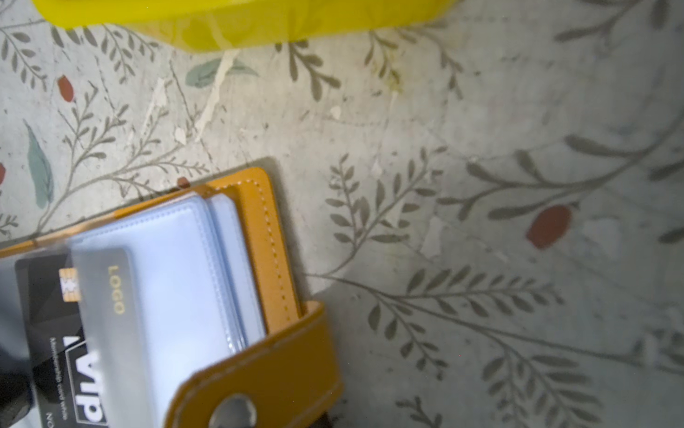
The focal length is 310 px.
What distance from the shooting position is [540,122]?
0.083 meters

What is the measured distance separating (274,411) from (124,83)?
107 millimetres

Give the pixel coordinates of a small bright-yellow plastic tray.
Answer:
(249, 11)

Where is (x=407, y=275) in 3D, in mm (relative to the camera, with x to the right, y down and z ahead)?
(17, 16, 89)

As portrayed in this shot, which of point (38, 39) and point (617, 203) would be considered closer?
point (617, 203)

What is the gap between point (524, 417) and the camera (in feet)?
0.286

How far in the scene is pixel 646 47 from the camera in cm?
8.0

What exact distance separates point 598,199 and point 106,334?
0.143 meters

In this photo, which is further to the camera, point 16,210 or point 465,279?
point 16,210

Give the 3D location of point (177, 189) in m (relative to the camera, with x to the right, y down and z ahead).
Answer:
(-0.055, -0.008, 0.098)

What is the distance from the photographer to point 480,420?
0.291ft

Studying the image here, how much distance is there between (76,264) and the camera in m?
0.093

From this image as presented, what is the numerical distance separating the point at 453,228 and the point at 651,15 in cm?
5.7

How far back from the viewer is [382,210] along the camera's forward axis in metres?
0.089

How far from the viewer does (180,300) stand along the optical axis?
0.090 metres

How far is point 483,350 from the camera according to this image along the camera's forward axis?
8.8cm

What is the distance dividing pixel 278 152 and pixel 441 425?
0.284ft
